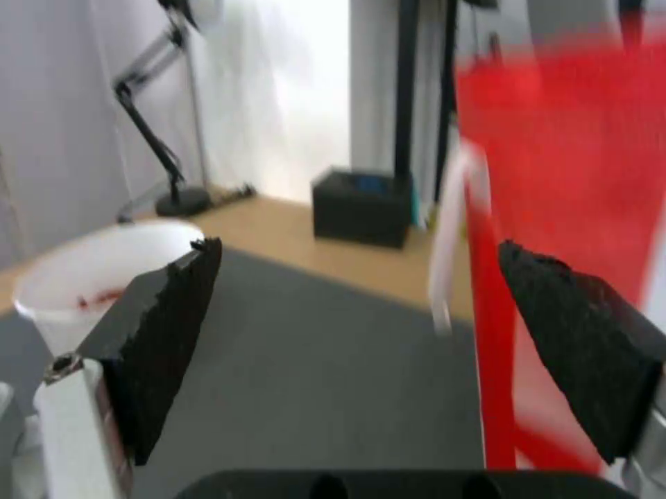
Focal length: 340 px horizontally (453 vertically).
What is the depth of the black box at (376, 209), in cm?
72.1
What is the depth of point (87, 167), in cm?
113.1
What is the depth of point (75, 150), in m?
1.089
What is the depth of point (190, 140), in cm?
107.2
